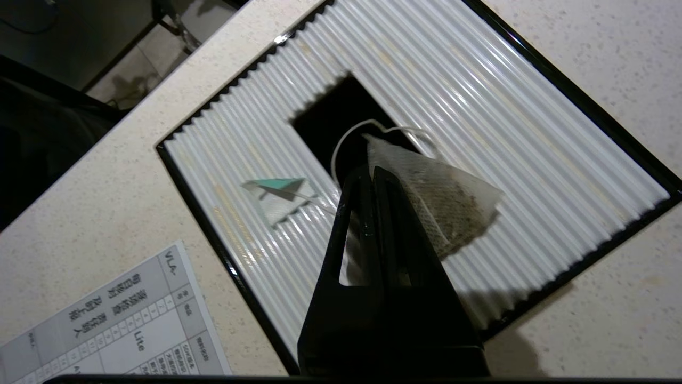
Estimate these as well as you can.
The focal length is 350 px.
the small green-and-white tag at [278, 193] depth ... 5 in
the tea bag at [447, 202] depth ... 5 in
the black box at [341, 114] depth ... 5 in
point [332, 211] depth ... 5 in
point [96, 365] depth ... 12 in
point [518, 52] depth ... 5 in
